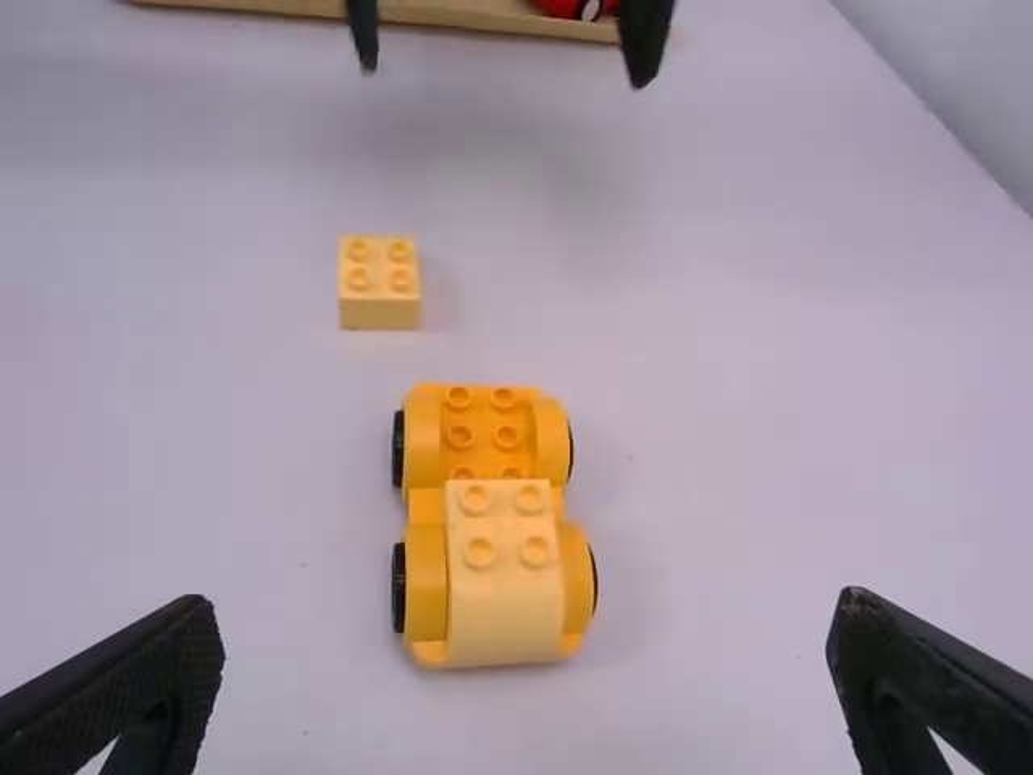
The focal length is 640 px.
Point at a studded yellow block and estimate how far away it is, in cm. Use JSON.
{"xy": [378, 267], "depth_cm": 25.6}
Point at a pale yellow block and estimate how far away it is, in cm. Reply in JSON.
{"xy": [501, 520], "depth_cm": 18.1}
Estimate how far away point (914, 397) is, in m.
0.299
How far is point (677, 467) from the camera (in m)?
0.252
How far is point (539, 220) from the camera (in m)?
0.321
